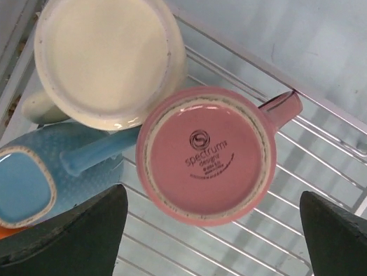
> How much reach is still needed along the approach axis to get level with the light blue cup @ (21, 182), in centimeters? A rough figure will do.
About 3 centimeters along the axis.
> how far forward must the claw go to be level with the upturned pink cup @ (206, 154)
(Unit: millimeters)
It's 38 millimeters.
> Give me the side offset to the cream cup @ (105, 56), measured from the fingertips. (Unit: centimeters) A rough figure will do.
My estimate is 7 centimeters to the left.
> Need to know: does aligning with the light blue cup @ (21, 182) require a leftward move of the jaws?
yes
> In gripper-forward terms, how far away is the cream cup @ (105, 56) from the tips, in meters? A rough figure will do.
0.10 meters from the fingertips.
